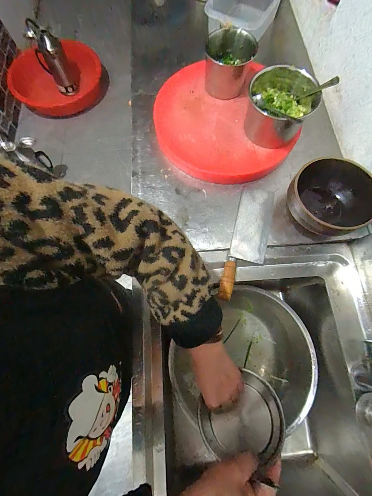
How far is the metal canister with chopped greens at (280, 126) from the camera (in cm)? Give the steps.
Endpoints: (281, 64), (281, 148)
Physical size ≈ 20.8 cm
Apparent size = 148 − 64 = 84 px
Focal length ≈ 210 px
Depth = focal length × physical size / apparent size = 210 × 20.8 / 84 = 52.0 cm
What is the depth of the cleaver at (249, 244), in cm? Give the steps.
Endpoints: (256, 188), (229, 300)
Physical size ≈ 28.5 cm
Apparent size = √((256 − 229)² + (300 − 188)²) = 115 px
Depth = focal length × physical size / apparent size = 210 × 28.5 / 115 = 52.0 cm
